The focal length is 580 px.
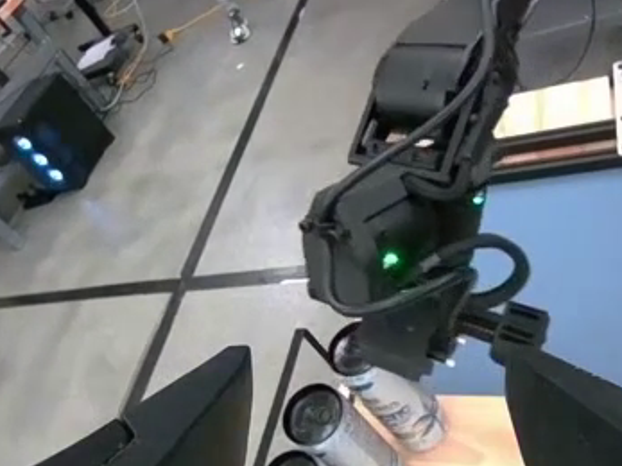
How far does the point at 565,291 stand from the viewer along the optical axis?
0.67 meters

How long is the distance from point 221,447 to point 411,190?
28.8cm

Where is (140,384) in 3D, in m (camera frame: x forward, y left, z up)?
(2.159, 0.639, -0.570)

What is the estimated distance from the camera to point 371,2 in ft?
11.67

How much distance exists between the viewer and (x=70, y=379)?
2.37 m

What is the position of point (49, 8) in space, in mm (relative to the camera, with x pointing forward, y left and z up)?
(5053, 2206, 1892)

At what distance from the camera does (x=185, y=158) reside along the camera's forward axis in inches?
127.88

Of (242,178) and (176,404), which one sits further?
(242,178)

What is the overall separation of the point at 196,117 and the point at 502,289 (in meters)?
3.32

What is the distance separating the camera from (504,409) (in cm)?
56.1

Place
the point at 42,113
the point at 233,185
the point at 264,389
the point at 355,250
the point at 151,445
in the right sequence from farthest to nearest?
1. the point at 42,113
2. the point at 233,185
3. the point at 264,389
4. the point at 355,250
5. the point at 151,445

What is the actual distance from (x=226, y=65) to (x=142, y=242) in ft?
5.17

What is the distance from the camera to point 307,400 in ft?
1.53

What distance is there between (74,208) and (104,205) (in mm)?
271

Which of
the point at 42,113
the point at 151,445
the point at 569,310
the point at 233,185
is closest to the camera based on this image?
the point at 151,445

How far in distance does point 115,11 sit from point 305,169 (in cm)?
341.4

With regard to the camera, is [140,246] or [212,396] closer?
[212,396]

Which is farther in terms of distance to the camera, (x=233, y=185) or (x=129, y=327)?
(x=233, y=185)

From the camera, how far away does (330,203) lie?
34.7cm

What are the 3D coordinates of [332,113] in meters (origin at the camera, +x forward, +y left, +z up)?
(2.868, -0.106, 0.576)

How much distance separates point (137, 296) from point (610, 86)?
84.64 inches

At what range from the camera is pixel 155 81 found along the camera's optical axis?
4.29 meters

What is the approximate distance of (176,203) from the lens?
9.669 feet
